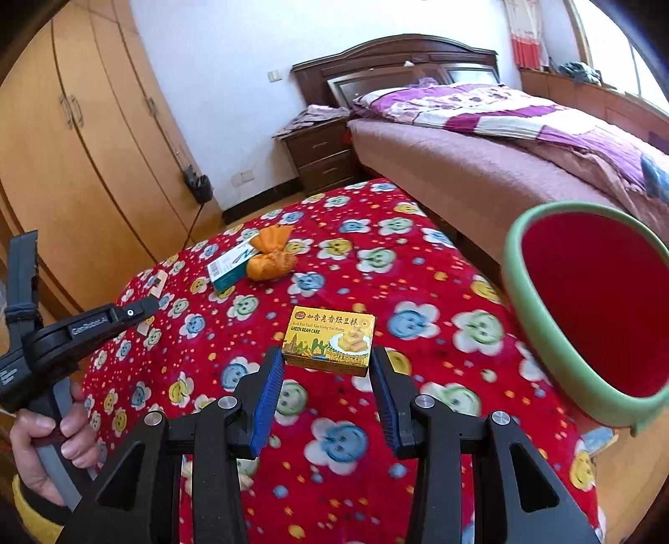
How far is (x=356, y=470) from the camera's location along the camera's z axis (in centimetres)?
12.2

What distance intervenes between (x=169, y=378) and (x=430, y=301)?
258 millimetres

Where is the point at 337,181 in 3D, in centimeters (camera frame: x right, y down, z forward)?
(5.6, -69.9, 163.1)

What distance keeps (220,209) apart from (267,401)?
6.697ft

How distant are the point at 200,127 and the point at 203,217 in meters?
0.723

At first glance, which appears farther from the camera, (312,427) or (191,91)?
(191,91)

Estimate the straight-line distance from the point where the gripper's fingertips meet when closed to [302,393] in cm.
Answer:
6.0

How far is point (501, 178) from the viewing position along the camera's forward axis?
54.4 cm

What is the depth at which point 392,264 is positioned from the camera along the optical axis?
23.5 cm

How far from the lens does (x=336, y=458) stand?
13.1cm

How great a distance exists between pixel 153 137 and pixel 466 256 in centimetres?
158.5

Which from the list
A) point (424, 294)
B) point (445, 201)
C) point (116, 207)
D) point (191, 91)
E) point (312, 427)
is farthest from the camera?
point (191, 91)

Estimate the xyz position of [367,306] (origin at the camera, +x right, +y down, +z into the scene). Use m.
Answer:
(0.032, 0.016, 0.208)

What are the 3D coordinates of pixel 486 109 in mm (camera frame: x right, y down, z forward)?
(816, -915, 916)

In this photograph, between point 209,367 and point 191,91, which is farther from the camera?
point 191,91

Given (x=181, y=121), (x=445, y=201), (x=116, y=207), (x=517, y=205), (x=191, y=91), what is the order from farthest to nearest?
1. (x=181, y=121)
2. (x=191, y=91)
3. (x=445, y=201)
4. (x=116, y=207)
5. (x=517, y=205)

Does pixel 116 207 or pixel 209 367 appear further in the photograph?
pixel 116 207

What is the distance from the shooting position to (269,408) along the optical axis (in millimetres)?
84

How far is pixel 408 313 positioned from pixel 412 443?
13.6 cm

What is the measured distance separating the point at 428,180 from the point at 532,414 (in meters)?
0.983

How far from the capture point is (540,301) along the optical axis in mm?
129

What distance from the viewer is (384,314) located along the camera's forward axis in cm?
19.8

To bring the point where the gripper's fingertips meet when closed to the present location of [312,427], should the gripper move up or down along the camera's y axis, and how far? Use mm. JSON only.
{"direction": "down", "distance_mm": 55}

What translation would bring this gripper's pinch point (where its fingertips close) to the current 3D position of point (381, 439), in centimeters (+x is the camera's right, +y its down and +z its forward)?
(3.0, 5.4, 0.2)

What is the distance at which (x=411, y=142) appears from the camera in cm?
89.8

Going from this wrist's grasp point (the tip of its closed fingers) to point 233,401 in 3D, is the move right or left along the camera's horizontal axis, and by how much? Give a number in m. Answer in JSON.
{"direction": "left", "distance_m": 0.032}

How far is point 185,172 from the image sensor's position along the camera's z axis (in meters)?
1.252
